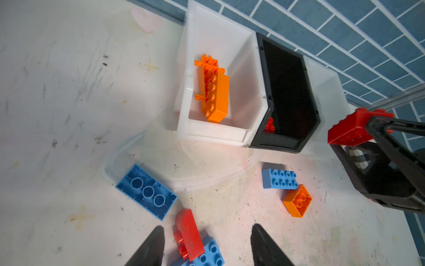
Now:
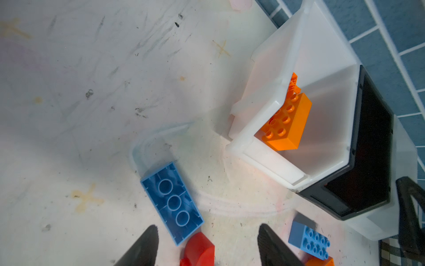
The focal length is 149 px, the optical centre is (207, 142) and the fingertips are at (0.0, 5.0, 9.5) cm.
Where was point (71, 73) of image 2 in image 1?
[34, 134]
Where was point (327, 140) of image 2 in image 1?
[251, 98]
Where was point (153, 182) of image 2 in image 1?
[128, 184]
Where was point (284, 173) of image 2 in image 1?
[230, 135]
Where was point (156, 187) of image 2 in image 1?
[130, 187]
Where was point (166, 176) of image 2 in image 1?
[136, 176]
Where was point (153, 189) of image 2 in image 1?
[130, 189]
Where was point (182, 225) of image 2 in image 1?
[161, 205]
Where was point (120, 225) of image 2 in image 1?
[115, 227]
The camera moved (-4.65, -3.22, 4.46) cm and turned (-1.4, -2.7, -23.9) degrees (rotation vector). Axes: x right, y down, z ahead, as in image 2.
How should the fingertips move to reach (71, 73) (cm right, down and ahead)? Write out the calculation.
Same point in image 1: (34, 134)
Lens distortion: small
Without the rotation = (34, 134) rotated by (1.4, 2.7, 23.9) degrees = (66, 66)
Shift in y = 66 - 73 = -7 px, too small to triangulate
Depth by eye: about 12.8 cm
Right of the camera: about -11.7 cm
Down from the camera: about -5.6 cm
From the fingertips = (right, down, depth) - fingertips = (-11.7, -5.6, 12.8) - (0.0, 5.0, 9.5) = (-11.7, -10.6, 3.3) cm
Is that point where the fingertips would close? no
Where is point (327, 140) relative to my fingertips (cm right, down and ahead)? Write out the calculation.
Same point in image 1: (251, 98)
Lens distortion: small
Without the rotation = (251, 98) rotated by (1.4, 2.7, 23.9) degrees = (274, 117)
Shift in x = 274 - 327 = -53 px
Pixels from centre = 274 - 207 = 67 px
Depth = (focal length * move right - pixels from centre * move ahead) / shift = (149 * (-4.65) - 67 * 4.46) / (-53) = (-692.85 - 298.82) / (-53) = -991.67 / (-53) = 18.7 cm
Right of the camera = (x - centre x) * depth / focal length = (327 - 207) * 18.7 / 149 = 15.1 cm
Down from the camera = (y - centre y) * depth / focal length = (140 - 142) * 18.7 / 149 = -0.3 cm
From the fingertips = (right, down, depth) - fingertips = (15.1, -0.3, 18.7) - (0.0, 5.0, 9.5) = (15.1, -5.3, 9.2) cm
Is that point where the fingertips would close? no
